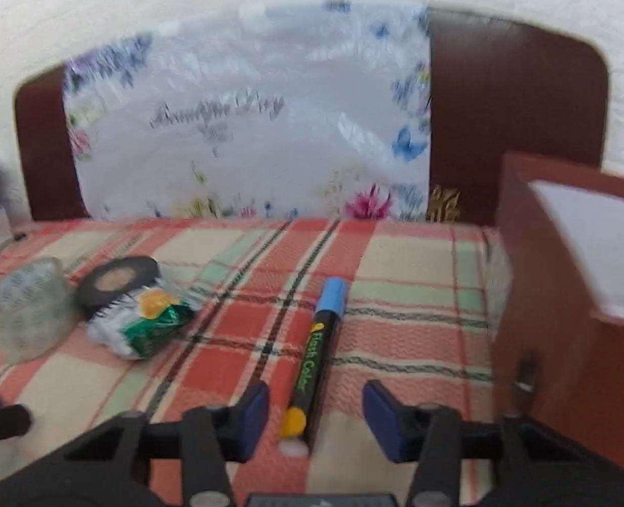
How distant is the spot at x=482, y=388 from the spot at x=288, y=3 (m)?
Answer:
0.395 m.
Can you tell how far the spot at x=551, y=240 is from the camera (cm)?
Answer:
12.0 cm.
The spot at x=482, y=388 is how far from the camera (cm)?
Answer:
18.4 cm.
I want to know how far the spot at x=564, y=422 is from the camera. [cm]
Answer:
9.1 cm.
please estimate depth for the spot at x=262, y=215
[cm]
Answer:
44.4 cm.
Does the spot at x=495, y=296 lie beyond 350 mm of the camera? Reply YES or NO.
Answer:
NO.
